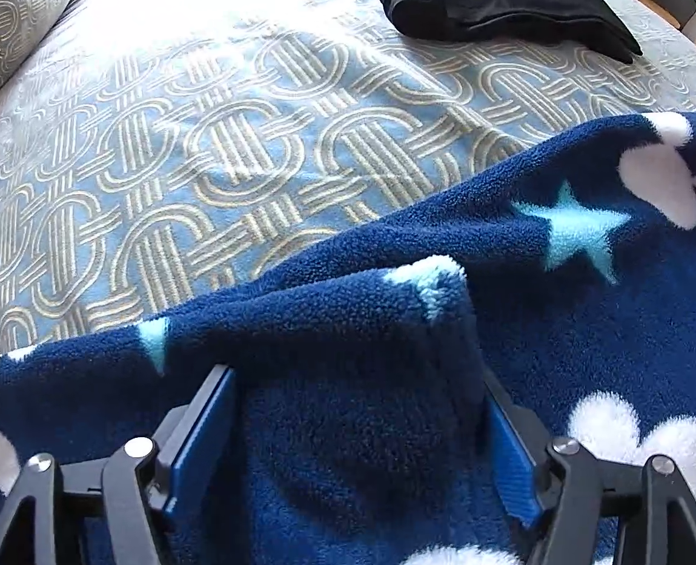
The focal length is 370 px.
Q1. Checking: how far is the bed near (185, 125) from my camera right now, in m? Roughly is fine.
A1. around 0.20 meters

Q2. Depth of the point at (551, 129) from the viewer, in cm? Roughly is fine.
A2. around 19 centimeters

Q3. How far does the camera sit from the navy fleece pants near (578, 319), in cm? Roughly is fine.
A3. around 13 centimeters

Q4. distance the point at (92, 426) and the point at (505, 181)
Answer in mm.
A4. around 195 millimeters

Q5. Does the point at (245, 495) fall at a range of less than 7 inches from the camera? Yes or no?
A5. yes

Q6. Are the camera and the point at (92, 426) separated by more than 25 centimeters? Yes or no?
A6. no

